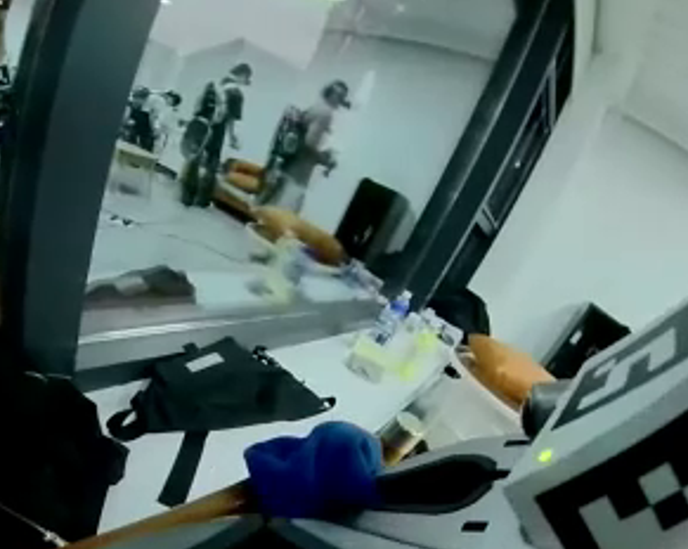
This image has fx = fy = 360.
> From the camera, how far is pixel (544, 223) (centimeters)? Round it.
~244 cm.
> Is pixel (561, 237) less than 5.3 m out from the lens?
Yes.
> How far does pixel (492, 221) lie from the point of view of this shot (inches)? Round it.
~91 in.
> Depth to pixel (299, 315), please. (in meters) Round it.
~1.09 m.
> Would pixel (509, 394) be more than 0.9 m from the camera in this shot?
Yes.
